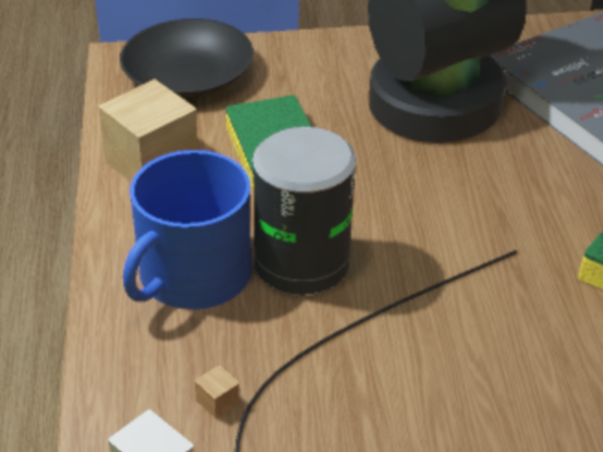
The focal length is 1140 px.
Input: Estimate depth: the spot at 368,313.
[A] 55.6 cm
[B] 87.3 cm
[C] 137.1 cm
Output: [B]
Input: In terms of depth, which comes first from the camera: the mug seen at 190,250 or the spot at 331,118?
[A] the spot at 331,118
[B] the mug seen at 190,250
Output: [B]
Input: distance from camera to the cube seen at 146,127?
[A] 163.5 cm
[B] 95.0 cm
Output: [B]
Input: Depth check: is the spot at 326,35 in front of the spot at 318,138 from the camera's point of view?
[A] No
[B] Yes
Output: [A]
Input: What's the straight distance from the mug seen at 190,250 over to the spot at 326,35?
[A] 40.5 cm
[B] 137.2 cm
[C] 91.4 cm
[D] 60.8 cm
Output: [A]
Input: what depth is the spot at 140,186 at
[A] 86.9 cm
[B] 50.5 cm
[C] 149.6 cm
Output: [A]
